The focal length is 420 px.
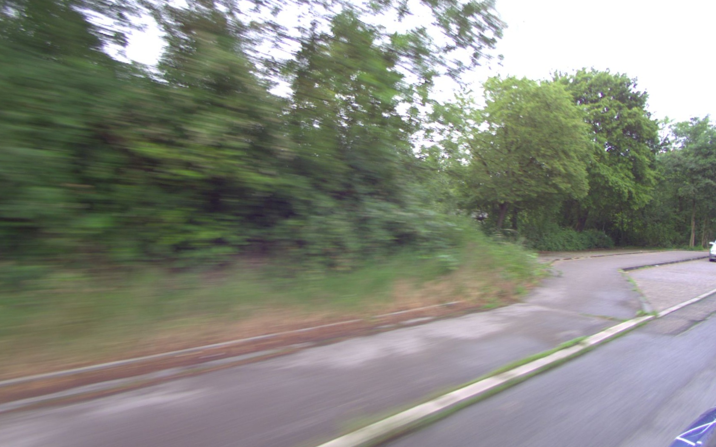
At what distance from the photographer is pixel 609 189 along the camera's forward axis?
108 feet

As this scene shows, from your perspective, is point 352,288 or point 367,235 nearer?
point 352,288

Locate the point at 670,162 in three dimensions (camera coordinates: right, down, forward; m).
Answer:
(30.31, -5.70, 41.64)

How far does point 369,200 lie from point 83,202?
5494mm

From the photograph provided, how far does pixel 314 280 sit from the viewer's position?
6506 millimetres

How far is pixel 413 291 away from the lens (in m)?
7.24

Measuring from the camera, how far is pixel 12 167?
15.0 ft

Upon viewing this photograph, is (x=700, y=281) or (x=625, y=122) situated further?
(x=625, y=122)

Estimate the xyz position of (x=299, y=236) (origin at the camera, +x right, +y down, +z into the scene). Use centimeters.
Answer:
(-97, 21, 690)

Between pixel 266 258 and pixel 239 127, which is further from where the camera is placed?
pixel 266 258

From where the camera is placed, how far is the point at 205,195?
640cm

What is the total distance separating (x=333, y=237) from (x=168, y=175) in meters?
2.67

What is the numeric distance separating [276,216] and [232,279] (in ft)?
4.99

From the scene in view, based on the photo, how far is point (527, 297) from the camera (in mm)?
8648

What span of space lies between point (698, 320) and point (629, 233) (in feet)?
147

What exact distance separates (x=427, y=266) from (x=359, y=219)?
5.28 feet

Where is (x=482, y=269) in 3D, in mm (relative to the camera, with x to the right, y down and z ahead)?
(2575, 912, 8751)

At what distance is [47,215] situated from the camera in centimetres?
460

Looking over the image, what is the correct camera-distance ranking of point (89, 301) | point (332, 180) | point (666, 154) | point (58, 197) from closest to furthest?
1. point (89, 301)
2. point (58, 197)
3. point (332, 180)
4. point (666, 154)

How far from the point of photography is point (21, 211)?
4378mm

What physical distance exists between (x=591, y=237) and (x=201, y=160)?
3769cm

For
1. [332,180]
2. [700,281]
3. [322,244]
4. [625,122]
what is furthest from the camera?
[625,122]

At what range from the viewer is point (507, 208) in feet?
93.4
